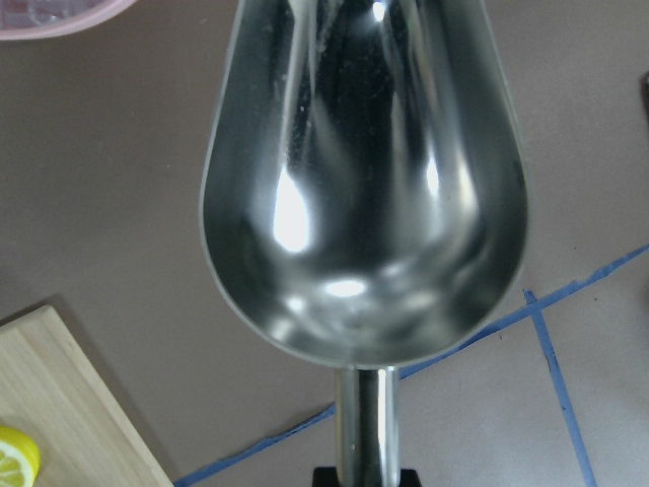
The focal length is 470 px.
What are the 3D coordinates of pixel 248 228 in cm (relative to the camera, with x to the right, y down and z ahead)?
(-2.3, -0.4, 14.3)

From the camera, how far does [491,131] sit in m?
0.143

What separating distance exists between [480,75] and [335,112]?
0.190 ft

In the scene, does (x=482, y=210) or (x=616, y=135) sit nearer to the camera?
(x=482, y=210)

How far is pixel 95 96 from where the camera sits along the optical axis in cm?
30.9

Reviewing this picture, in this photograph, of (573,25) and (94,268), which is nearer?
(94,268)

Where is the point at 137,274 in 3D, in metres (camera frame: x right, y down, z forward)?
(-0.136, 0.023, 0.339)

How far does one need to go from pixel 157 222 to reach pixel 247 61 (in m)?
0.216

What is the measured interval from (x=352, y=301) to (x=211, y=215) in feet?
0.164

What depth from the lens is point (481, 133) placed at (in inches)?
5.64

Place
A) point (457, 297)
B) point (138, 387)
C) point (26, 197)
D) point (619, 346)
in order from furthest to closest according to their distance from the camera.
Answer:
point (619, 346) > point (138, 387) > point (26, 197) > point (457, 297)

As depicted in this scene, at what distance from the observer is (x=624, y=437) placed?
46.0 centimetres

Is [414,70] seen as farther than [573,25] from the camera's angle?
No

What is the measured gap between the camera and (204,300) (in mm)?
352

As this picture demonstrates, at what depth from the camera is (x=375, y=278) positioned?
13.6 centimetres

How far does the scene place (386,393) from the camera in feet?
0.372

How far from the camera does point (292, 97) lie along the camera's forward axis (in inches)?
5.68

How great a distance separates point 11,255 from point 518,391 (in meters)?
0.422

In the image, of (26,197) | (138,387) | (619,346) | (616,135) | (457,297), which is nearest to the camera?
(457,297)

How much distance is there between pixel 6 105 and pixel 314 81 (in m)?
0.258

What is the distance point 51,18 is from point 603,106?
396 millimetres

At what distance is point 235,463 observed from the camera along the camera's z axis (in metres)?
0.385

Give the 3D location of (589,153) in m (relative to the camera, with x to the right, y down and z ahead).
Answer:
(0.218, -0.073, 0.387)
